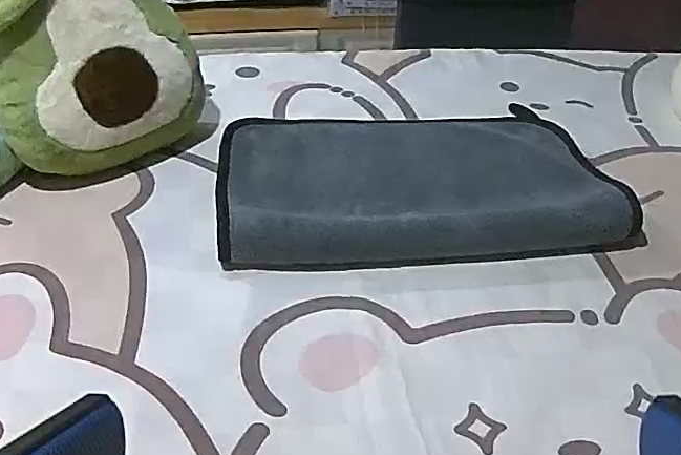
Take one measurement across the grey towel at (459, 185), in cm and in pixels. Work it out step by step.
Actual span ≈ 29.5 cm
Opposite edges: (217, 196), (613, 179)
Apparent span = √((613 − 217)² + (196 − 179)²) = 396 px
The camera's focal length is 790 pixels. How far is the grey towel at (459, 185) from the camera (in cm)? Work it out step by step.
Distance from the camera = focal length × actual span ÷ apparent span = 790 × 29.5 ÷ 396 = 58.9 cm
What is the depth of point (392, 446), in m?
0.399
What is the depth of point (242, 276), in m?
0.505
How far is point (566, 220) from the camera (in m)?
0.541
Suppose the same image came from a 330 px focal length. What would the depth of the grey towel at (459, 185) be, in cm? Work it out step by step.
Distance from the camera = focal length × actual span ÷ apparent span = 330 × 29.5 ÷ 396 = 24.6 cm
